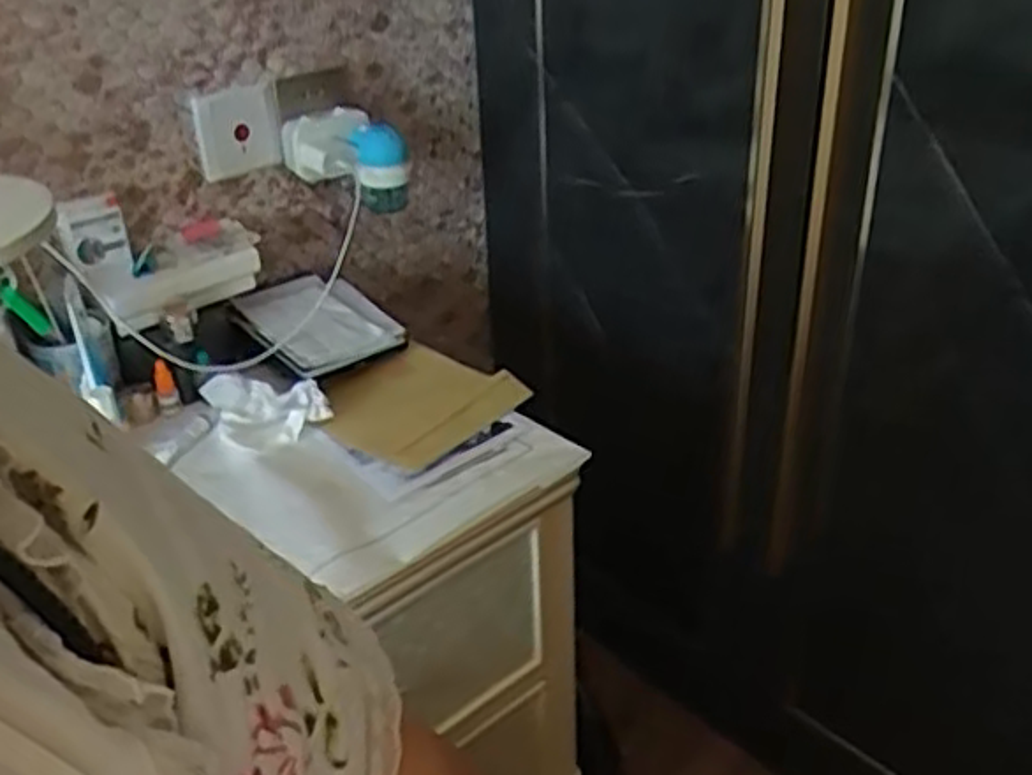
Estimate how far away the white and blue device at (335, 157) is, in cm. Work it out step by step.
Opposite edges: (284, 124), (409, 179)
Real span: about 14.1 cm
Span in the image = sqrt((409 - 284)^2 + (179 - 124)^2) = 137 px
Focal length: about 1020 px
Depth = focal length * real span / span in the image = 1020 * 14.1 / 137 = 105.0 cm
